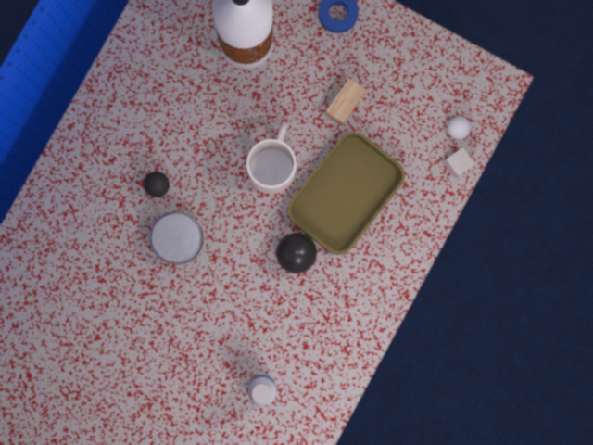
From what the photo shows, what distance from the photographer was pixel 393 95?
73.30 inches

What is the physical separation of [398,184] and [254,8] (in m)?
0.406

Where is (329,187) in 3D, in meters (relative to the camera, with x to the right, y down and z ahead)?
(0.054, -0.057, 1.846)

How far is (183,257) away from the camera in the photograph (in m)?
1.802

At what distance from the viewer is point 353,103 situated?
1.825 m

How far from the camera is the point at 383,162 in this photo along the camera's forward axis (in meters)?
1.851

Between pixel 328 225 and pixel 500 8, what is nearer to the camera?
pixel 328 225

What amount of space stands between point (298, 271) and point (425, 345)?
3.005ft

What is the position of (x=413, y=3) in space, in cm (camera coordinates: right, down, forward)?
(28.1, -52.6, 268.5)

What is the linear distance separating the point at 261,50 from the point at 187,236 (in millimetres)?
320

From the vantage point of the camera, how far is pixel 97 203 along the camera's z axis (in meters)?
1.840

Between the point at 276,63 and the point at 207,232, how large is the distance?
30.3cm

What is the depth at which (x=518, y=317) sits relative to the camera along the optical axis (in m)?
2.638

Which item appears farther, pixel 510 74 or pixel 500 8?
pixel 500 8

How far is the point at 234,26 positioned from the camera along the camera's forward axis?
1.612m

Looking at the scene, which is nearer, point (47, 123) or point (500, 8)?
point (47, 123)

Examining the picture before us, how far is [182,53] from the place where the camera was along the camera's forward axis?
6.103ft

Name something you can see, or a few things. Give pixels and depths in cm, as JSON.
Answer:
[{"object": "tray", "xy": [346, 193], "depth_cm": 184.6}, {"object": "block", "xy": [459, 162], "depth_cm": 182.2}]
